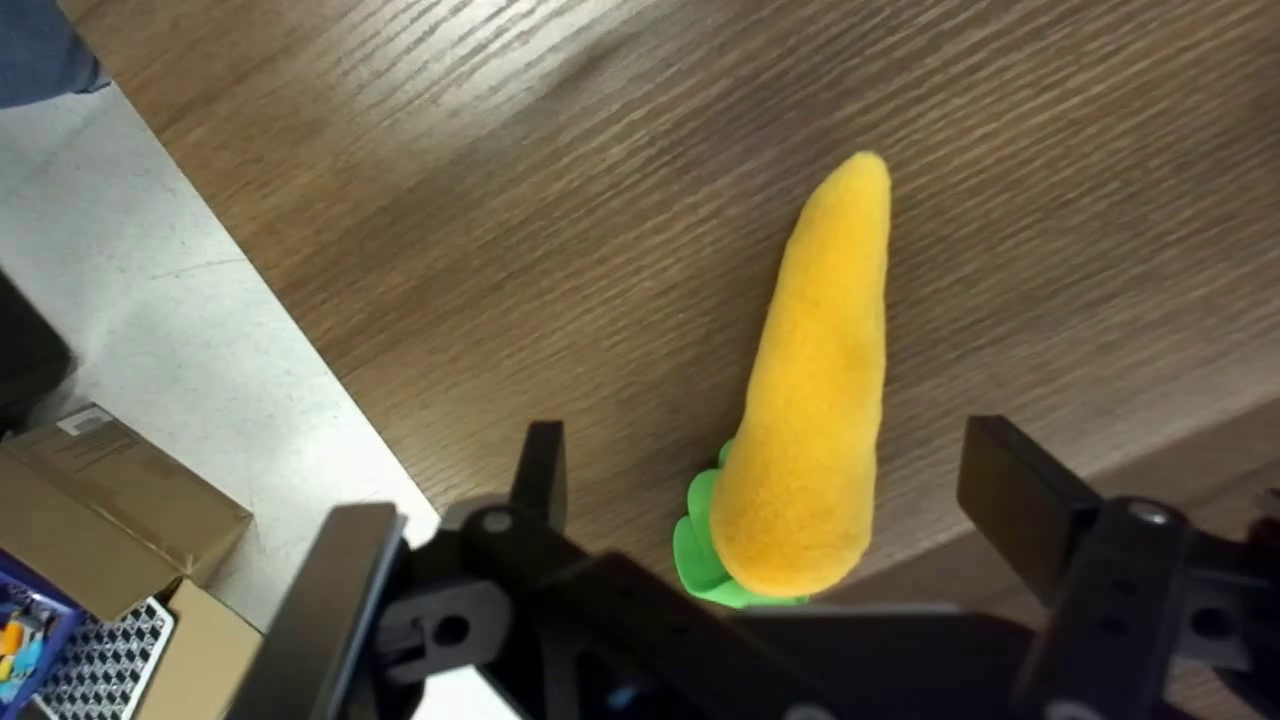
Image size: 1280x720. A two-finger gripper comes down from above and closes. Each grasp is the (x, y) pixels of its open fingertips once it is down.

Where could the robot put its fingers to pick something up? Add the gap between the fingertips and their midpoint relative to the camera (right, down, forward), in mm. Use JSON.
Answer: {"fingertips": [[721, 333], [918, 391]], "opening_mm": 56, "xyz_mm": [48, 0, 199]}

